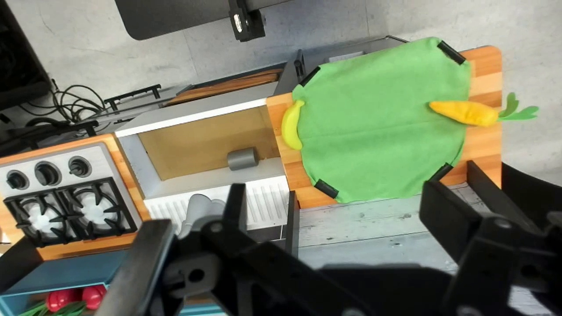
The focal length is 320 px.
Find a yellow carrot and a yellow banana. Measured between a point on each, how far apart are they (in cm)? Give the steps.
Yellow carrot: at (468, 112), depth ≈ 52.7 cm
Yellow banana: at (291, 125), depth ≈ 56.8 cm
Gap in the image plane ≈ 28.8 cm
Depth gap = 56.8 - 52.7 = 4.1 cm
Total distance = √(gap in the image plane² + depth gap²) = √(28.8² + 4.1²) = 29.1 cm
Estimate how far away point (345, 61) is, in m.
0.576
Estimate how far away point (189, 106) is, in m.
0.742
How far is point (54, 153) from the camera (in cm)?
73.0
